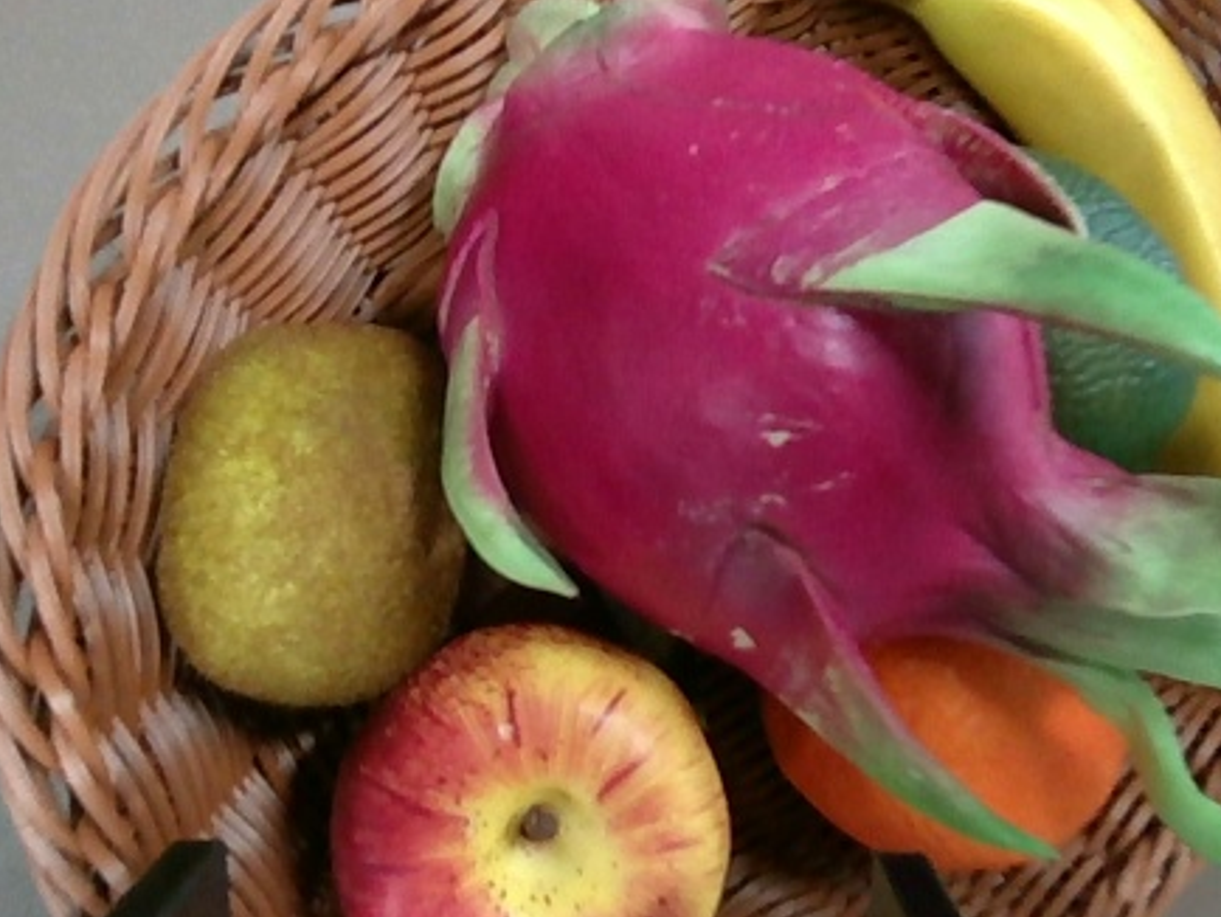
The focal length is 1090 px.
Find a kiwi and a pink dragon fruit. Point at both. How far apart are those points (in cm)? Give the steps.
Kiwi: at (308, 513), depth ≈ 17.3 cm
Pink dragon fruit: at (752, 375), depth ≈ 15.7 cm
Offset in the image plane ≈ 7.1 cm
Depth offset = 17.3 - 15.7 = 1.6 cm
Distance = sqrt(offset in the image plane^2 + depth offset^2) = sqrt(7.1^2 + 1.6^2) = 7.3 cm
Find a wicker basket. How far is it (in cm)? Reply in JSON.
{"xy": [136, 744], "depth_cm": 17.1}
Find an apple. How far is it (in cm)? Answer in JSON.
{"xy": [533, 834], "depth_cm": 17.1}
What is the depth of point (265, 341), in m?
0.181
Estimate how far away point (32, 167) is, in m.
0.222
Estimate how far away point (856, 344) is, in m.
0.157
